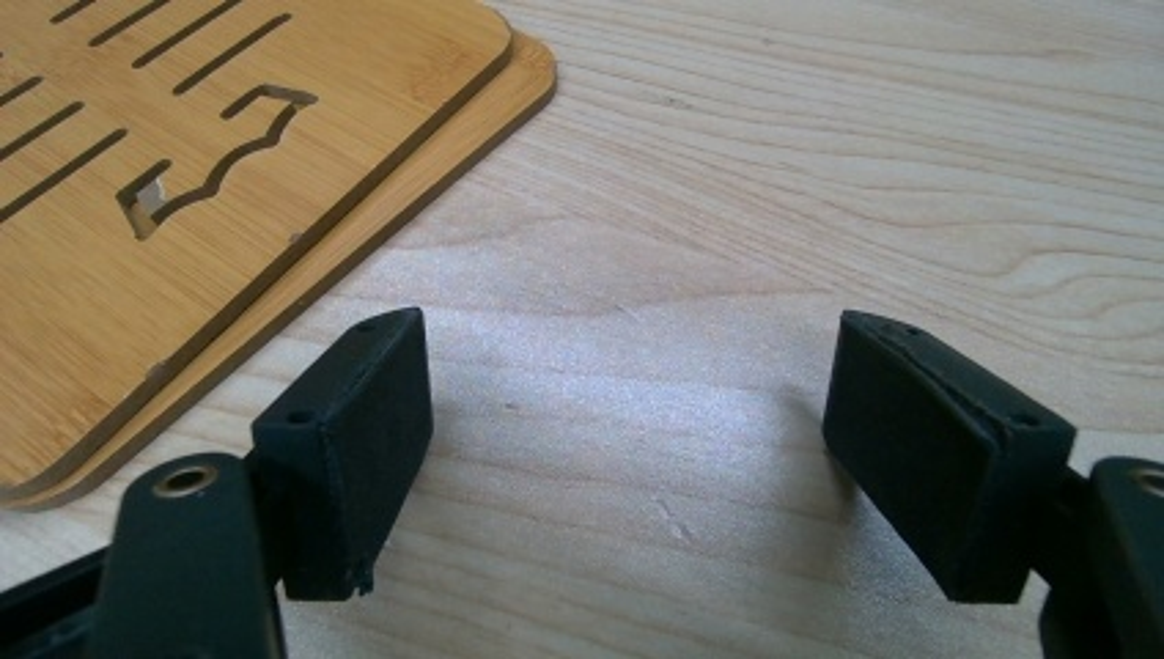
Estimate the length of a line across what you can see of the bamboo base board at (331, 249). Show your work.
Actual size ≈ 13.1 cm
Edge pixels: (49, 506), (549, 52)
Apparent size = sqrt((549 - 49)^2 + (506 - 52)^2) = 675 px
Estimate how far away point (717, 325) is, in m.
0.113
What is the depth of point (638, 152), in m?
0.133
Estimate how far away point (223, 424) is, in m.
0.102
